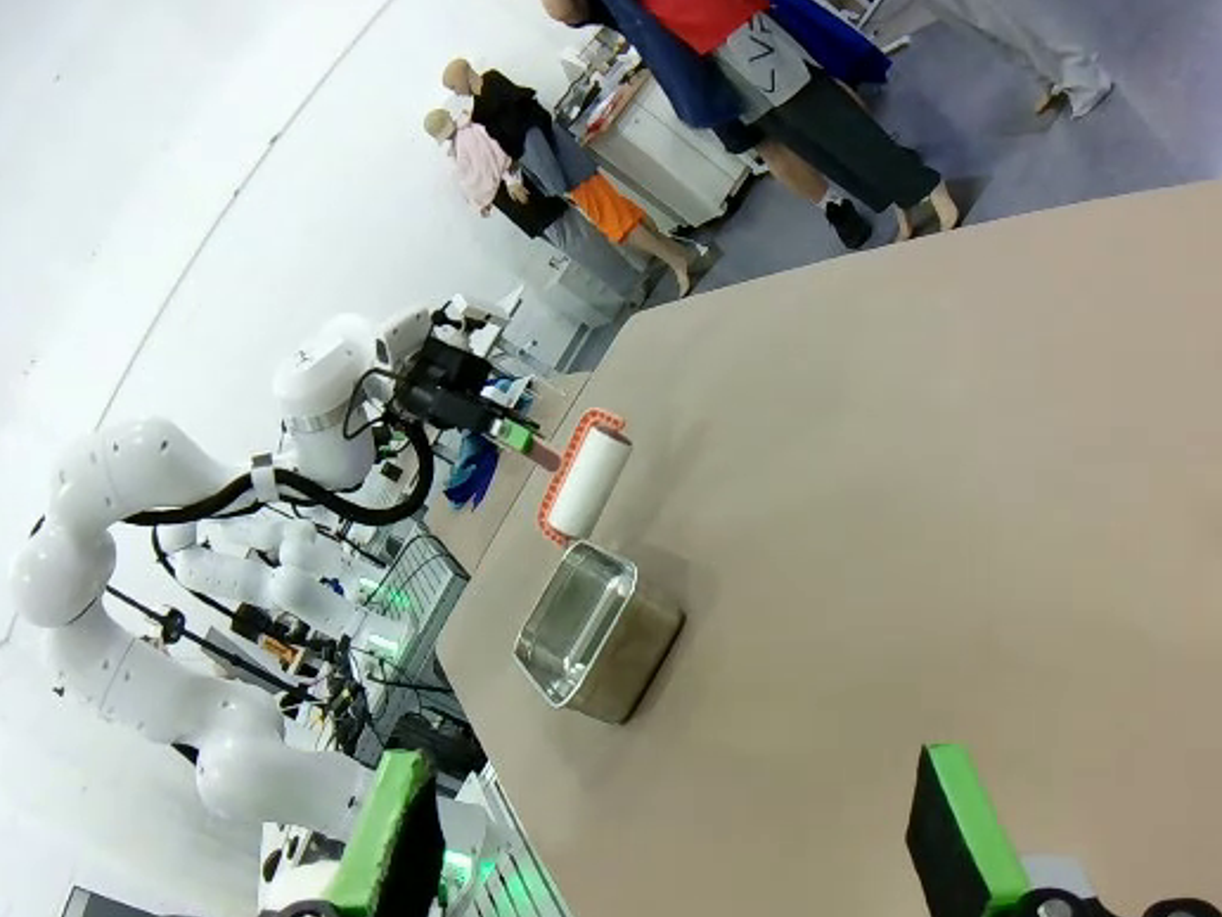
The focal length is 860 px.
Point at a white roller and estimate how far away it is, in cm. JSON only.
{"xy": [595, 467], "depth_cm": 78.7}
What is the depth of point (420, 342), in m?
0.884
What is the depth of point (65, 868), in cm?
289.1
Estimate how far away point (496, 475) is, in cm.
249.9
